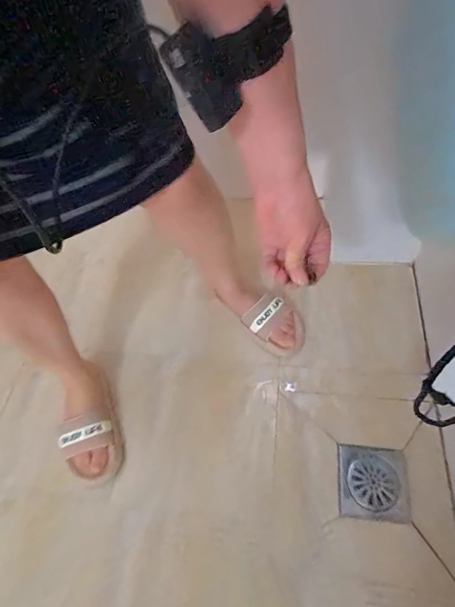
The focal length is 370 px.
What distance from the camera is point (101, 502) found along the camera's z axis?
707 mm

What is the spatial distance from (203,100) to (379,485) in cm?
67.5

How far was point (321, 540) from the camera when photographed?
621 millimetres

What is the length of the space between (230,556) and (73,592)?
0.275 meters

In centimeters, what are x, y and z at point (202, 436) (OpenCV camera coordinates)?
(-4.8, 26.0, 72.7)

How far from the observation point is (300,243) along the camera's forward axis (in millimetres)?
388

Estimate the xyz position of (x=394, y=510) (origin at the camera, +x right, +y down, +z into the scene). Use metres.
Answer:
(0.288, 0.357, 0.641)

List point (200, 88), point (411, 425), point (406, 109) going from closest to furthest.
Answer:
point (200, 88) < point (406, 109) < point (411, 425)

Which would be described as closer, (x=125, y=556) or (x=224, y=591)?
(x=224, y=591)

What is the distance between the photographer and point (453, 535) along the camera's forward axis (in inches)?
23.62

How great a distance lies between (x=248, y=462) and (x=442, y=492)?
334mm

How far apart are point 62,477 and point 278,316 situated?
547 mm

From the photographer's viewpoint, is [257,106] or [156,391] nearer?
[257,106]

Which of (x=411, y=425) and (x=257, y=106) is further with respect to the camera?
(x=411, y=425)

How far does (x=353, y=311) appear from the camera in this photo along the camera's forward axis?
80.1cm

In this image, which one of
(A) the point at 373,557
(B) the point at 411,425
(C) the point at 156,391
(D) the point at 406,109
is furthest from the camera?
(C) the point at 156,391

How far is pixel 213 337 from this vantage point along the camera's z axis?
0.829m

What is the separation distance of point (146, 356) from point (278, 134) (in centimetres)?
64.8

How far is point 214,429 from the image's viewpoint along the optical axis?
0.731 metres

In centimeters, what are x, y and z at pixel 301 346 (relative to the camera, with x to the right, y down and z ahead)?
(16.1, 9.3, 80.1)

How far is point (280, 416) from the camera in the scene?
740 mm

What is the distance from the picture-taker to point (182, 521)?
0.658 m

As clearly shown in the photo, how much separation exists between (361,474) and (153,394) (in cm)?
44.7
